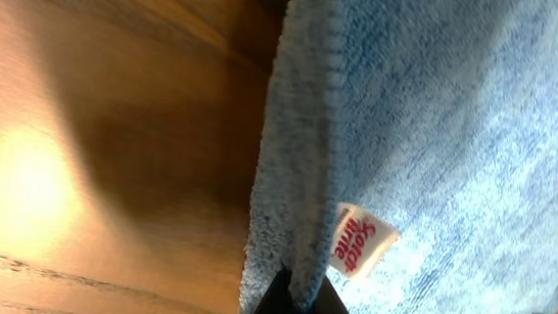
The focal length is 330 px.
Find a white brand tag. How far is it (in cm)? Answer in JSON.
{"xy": [366, 236], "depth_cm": 11.3}
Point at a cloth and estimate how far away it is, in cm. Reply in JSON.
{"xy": [443, 109], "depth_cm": 10.3}
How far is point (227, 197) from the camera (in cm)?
9.5
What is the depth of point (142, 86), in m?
0.072
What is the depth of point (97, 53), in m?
0.066
